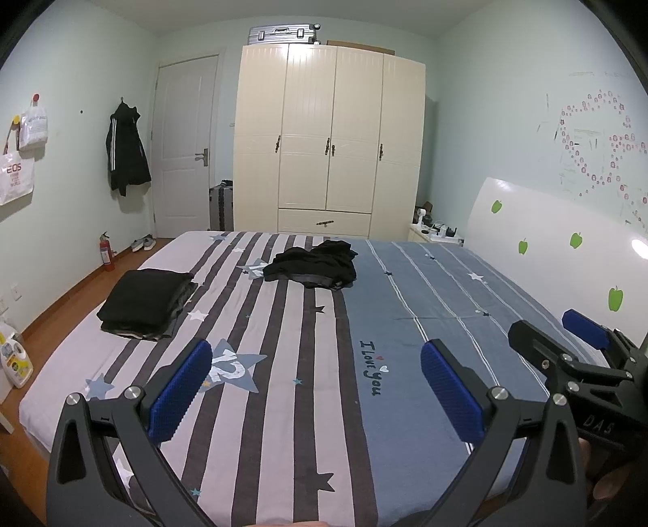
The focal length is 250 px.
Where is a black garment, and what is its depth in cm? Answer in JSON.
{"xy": [327, 268], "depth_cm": 93.9}
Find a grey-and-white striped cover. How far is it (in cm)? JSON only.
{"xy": [343, 434], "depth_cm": 40.2}
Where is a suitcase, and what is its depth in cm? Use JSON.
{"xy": [221, 207], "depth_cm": 202.2}
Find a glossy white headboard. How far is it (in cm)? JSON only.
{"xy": [511, 220], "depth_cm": 108.6}
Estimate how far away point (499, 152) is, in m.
1.210
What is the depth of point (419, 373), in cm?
55.0
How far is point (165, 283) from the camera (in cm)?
67.2
